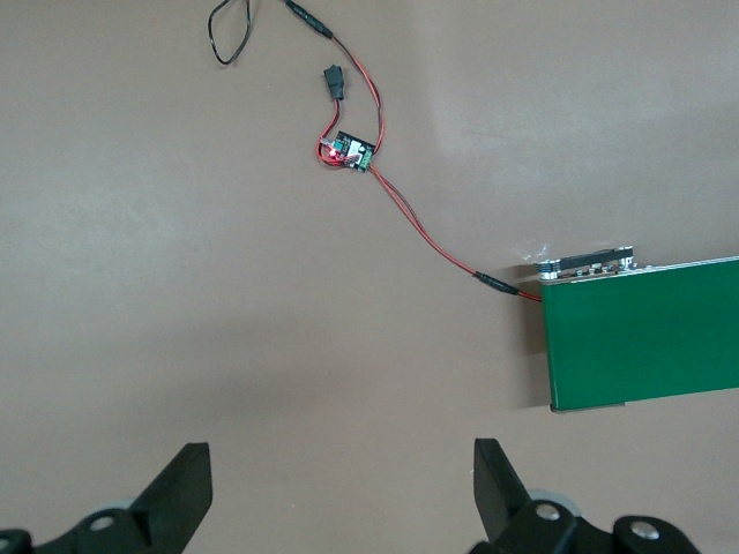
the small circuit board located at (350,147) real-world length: 4.9 centimetres
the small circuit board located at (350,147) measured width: 3.3 centimetres
